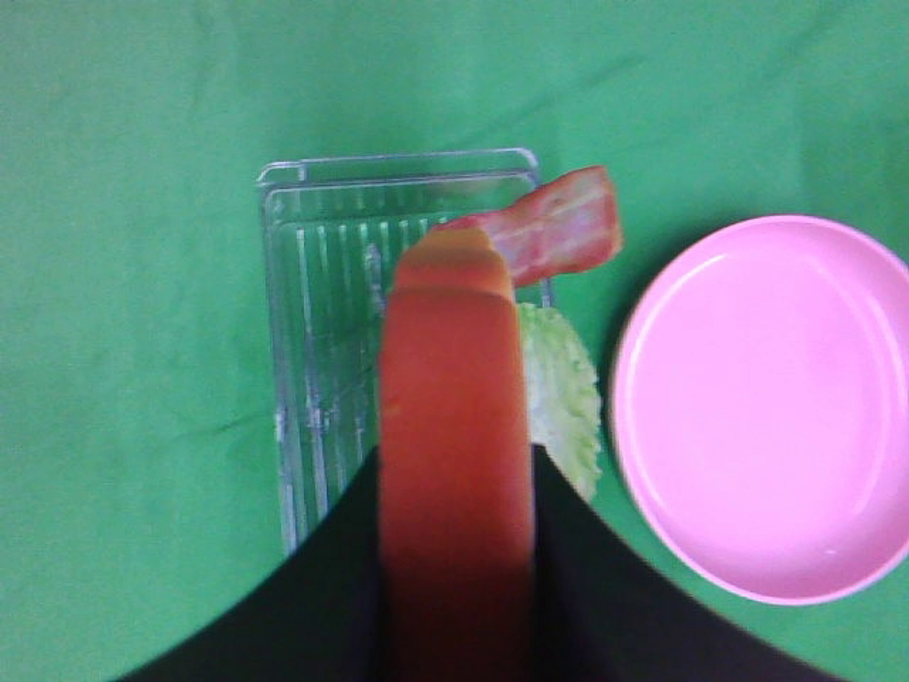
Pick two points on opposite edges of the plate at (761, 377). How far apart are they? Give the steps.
True span ≈ 20.1 cm
Edge pixels: (760, 218), (760, 600)
Apparent span = 600 − 218 = 382 px
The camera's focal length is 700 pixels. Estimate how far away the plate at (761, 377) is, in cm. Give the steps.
Distance from the camera = focal length × true span / apparent span = 700 × 20.1 / 382 = 36.8 cm
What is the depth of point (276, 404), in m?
0.351
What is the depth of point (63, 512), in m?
0.326
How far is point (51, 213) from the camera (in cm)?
33.7
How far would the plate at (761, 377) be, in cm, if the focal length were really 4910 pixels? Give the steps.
Distance from the camera = focal length × true span / apparent span = 4910 × 20.1 / 382 = 258.4 cm
